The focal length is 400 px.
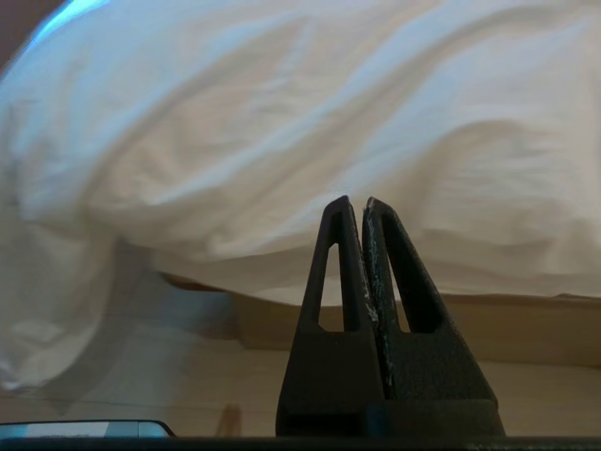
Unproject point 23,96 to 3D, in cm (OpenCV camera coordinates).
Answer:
(-26.5, -12.3, 40.4)

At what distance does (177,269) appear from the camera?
0.55m

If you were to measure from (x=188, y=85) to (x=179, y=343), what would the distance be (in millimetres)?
606

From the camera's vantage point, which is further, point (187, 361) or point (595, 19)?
point (187, 361)

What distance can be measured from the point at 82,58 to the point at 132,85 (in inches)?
2.55

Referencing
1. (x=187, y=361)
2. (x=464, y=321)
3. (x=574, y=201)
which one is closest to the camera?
(x=574, y=201)

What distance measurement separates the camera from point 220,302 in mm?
910

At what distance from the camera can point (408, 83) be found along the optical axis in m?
0.37

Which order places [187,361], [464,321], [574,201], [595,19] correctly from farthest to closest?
[187,361], [464,321], [595,19], [574,201]

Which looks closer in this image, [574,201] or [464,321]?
[574,201]

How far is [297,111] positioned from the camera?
0.39 meters

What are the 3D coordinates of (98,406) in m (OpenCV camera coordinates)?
(-0.369, 0.331, 0.761)

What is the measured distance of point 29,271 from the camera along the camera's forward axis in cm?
47.4

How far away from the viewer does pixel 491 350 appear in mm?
735

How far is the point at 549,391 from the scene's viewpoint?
714mm

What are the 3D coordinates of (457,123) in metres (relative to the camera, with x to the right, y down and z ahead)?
(0.134, -0.087, 0.335)

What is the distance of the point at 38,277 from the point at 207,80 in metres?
0.30

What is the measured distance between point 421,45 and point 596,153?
0.619ft

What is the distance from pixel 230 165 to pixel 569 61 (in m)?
0.33

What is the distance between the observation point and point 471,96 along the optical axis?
343 mm

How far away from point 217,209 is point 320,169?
106 millimetres

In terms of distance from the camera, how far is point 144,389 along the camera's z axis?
0.78 metres

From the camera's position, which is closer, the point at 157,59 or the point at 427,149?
the point at 427,149
